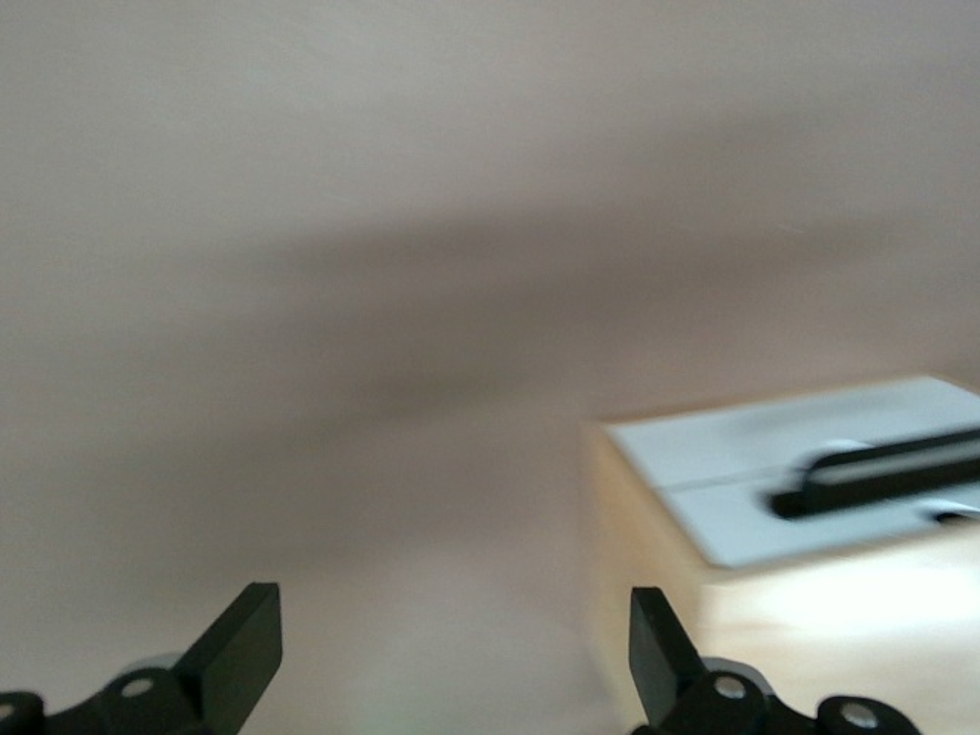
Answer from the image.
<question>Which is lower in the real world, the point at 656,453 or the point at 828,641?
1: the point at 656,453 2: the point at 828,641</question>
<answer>1: the point at 656,453</answer>
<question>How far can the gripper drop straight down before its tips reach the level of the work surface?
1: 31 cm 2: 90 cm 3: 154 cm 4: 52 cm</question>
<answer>1: 31 cm</answer>
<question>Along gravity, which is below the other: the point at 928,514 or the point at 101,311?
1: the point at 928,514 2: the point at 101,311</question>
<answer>2: the point at 101,311</answer>
